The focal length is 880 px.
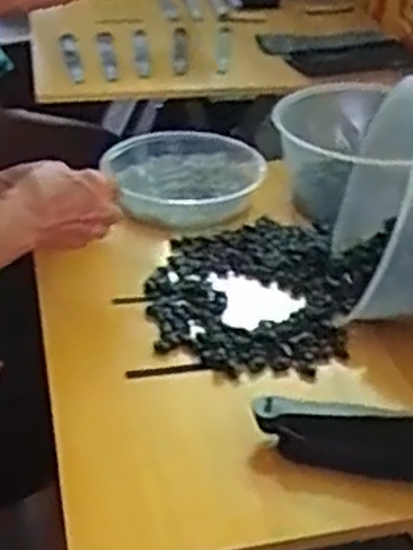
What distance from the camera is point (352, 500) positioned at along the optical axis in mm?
669

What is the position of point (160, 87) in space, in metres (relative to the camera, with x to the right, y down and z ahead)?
(-0.067, -0.277, 1.310)

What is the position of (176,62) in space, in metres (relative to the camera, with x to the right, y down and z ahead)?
(-0.047, -0.335, 1.395)

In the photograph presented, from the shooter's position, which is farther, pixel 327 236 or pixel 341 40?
pixel 341 40

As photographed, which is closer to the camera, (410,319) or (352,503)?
(352,503)

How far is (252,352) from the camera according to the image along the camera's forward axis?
79.8 centimetres

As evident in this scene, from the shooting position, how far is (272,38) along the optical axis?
1472 mm

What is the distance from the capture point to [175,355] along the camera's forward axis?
0.796 metres

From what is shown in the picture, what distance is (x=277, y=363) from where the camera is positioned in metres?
0.789

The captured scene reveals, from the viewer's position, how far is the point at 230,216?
3.355ft

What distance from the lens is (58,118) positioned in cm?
156.2

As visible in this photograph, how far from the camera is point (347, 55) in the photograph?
4.611 feet

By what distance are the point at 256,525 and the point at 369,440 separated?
4.75 inches

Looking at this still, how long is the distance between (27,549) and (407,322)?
618 mm

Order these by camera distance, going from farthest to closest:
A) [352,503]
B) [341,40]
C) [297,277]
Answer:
[341,40] > [297,277] > [352,503]

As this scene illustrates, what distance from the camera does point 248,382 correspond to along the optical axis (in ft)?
2.543

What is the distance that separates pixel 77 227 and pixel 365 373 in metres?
0.305

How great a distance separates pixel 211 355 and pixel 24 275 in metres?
0.191

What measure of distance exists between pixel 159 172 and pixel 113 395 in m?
0.401

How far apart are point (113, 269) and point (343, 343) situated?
0.851 feet

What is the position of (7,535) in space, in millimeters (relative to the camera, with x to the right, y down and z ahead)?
(-257, 335, 1147)

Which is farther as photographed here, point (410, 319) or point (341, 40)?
point (341, 40)

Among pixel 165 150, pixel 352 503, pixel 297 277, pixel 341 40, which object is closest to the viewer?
pixel 352 503
